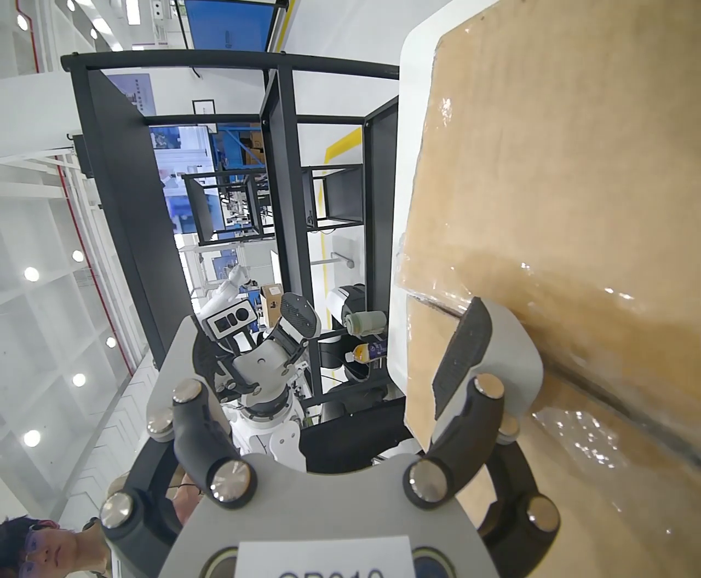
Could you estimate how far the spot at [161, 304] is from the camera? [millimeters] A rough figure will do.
about 557 millimetres
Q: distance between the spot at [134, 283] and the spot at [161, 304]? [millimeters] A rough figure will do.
about 94 millimetres
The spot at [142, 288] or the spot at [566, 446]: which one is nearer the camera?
the spot at [566, 446]
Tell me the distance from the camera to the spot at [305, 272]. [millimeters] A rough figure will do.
about 593 millimetres
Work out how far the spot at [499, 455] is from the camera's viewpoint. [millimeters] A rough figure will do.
about 70 millimetres
